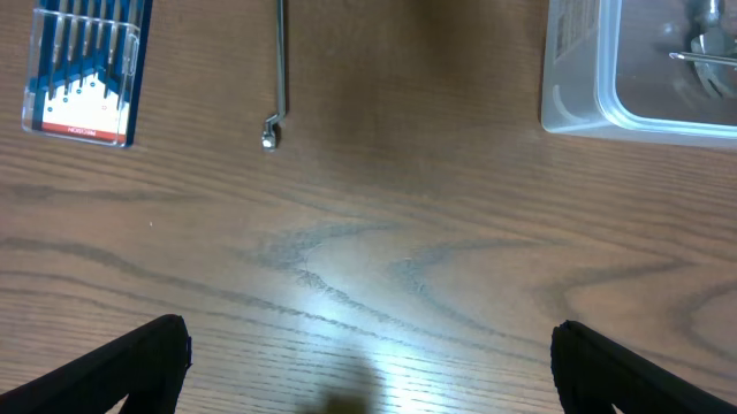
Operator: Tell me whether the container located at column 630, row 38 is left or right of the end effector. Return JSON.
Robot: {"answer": "right"}
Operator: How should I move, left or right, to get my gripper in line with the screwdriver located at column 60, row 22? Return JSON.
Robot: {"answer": "left"}
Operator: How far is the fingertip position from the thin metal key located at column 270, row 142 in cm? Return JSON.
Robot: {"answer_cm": 20.5}
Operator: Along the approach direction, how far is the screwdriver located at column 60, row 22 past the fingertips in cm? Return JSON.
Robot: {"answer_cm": 22.6}
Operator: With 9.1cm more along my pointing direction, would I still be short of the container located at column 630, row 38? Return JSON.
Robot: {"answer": true}
